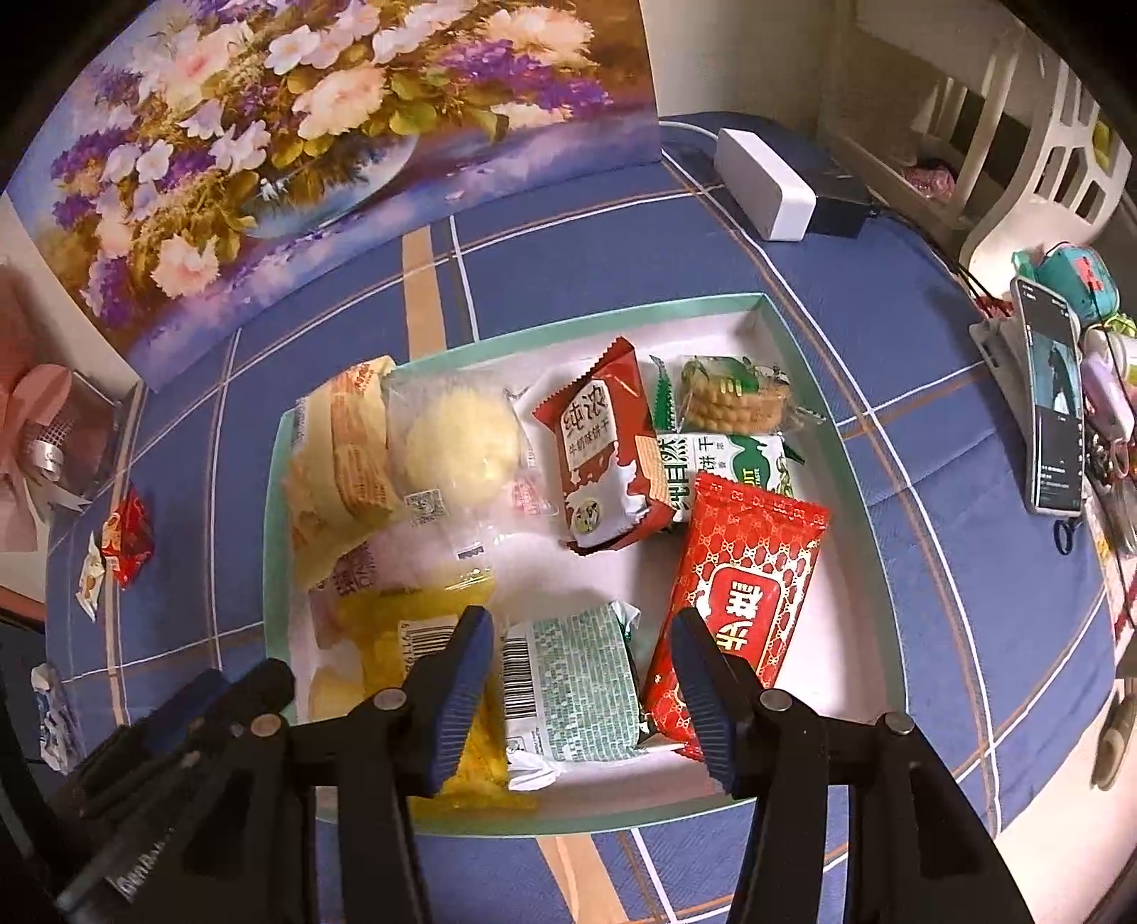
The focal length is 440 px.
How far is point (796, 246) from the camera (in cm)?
25.0
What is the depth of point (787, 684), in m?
0.17
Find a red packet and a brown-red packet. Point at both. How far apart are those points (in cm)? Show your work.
Red packet: pixel (747, 563), depth ≈ 16.3 cm
Brown-red packet: pixel (613, 482), depth ≈ 16.5 cm
Offset in the image plane ≈ 6.2 cm
Depth offset = 16.5 - 16.3 = 0.2 cm
Total distance = √(offset in the image plane² + depth offset²) = √(6.2² + 0.2²) = 6.2 cm
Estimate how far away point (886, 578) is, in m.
0.15
